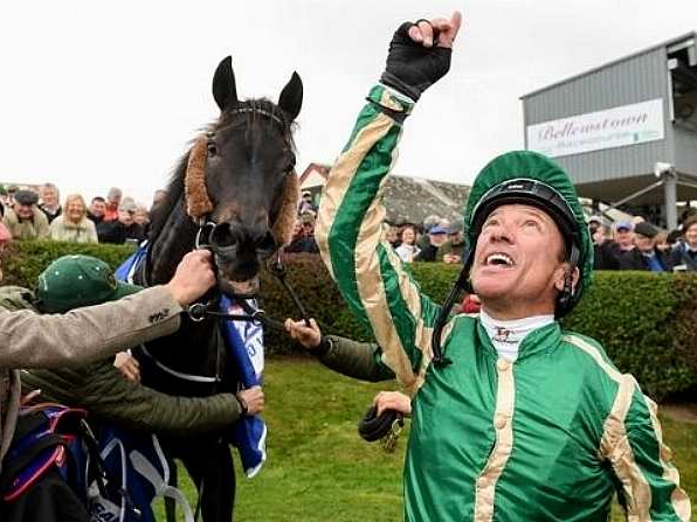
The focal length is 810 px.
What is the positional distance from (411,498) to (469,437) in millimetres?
209

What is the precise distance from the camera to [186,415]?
111 inches

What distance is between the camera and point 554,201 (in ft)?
6.00

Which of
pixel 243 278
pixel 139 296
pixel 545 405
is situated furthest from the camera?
pixel 243 278

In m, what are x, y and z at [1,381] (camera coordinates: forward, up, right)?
(2.20, -0.33, -0.96)

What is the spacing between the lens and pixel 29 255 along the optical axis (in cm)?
792

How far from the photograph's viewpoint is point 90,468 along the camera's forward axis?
2556 mm

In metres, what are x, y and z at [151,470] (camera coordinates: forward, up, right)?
(3.08, -0.80, -0.75)

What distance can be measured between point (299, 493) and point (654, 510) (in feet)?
14.7

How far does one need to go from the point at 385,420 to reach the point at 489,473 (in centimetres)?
36

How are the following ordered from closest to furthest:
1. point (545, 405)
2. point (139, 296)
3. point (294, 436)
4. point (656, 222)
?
point (545, 405) → point (139, 296) → point (294, 436) → point (656, 222)

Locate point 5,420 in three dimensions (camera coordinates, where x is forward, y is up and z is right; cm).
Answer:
(217, -43, -93)

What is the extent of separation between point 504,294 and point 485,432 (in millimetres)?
301

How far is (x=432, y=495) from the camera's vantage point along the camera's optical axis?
1.75m

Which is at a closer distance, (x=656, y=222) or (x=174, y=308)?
(x=174, y=308)

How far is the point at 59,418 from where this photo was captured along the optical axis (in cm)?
237

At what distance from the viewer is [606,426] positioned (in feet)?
5.59

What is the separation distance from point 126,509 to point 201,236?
98cm

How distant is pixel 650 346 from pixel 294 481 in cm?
381

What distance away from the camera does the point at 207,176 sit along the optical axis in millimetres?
3101

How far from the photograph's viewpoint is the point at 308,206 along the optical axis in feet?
37.6

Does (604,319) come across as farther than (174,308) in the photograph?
Yes

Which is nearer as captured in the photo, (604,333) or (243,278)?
(243,278)
